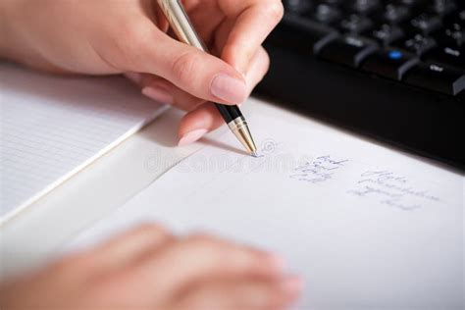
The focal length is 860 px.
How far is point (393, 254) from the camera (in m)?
0.32
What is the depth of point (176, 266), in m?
0.28
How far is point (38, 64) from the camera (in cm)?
42.2
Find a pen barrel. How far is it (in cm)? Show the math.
Pixel: (229, 112)
Opposite edges: (215, 105), (242, 117)
Size in the image = √((242 − 215)² + (117 − 105)²) = 30 px
Real size ≈ 1.3 cm
Depth = focal length × real size ÷ size in the image = 860 × 1.3 ÷ 30 = 37.3 cm
